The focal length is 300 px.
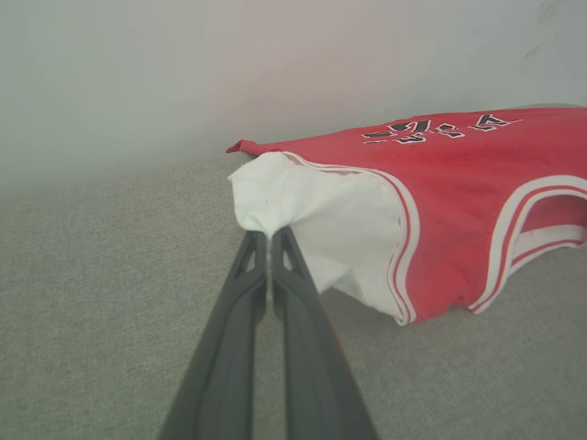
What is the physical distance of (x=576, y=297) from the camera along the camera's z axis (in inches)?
9.55

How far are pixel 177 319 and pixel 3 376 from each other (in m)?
0.11

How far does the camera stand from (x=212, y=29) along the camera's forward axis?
1.297 feet

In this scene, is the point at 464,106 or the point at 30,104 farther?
the point at 464,106

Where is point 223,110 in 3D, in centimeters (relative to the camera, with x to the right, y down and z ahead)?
(-11.5, -18.2, 48.8)

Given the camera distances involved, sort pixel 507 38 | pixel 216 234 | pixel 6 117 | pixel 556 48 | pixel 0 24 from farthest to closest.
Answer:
1. pixel 556 48
2. pixel 507 38
3. pixel 6 117
4. pixel 0 24
5. pixel 216 234

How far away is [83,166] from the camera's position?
18.55 inches

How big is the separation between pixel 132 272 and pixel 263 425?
144mm

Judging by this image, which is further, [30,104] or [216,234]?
[30,104]

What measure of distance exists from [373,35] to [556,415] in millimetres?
523

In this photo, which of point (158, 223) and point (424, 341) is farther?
point (158, 223)

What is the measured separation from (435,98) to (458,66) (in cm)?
6.9

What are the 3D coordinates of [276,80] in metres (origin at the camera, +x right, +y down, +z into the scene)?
(-0.027, -0.228, 0.483)

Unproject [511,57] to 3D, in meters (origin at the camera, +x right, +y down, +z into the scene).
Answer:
(0.465, -0.346, 0.626)

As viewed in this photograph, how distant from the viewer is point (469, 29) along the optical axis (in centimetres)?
53.9

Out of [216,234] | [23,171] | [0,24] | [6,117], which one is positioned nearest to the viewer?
[216,234]

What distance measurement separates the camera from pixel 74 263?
0.762 ft

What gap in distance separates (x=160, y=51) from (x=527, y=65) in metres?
0.76

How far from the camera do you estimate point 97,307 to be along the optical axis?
0.683ft

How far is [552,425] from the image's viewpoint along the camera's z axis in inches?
7.24

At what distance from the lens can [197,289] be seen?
8.72 inches

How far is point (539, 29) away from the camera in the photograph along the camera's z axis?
59.4 centimetres

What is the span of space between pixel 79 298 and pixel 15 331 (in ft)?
0.14
